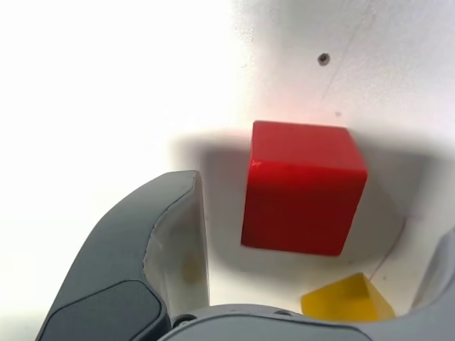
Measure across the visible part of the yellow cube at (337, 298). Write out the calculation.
Physical span ≈ 4.5 cm
Opposite edges: (300, 300), (382, 296)
Span in the image = √((382 − 300)² + (300 − 296)²) = 82 px
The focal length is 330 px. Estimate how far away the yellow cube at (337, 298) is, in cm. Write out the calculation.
Depth = focal length × physical span ÷ span in the image = 330 × 4.5 ÷ 82 = 18.1 cm
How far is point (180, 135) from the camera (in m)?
0.156
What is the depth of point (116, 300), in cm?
7.1
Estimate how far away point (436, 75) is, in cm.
12.4
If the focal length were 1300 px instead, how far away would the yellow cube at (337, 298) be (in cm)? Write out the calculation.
Depth = focal length × physical span ÷ span in the image = 1300 × 4.5 ÷ 82 = 71.3 cm
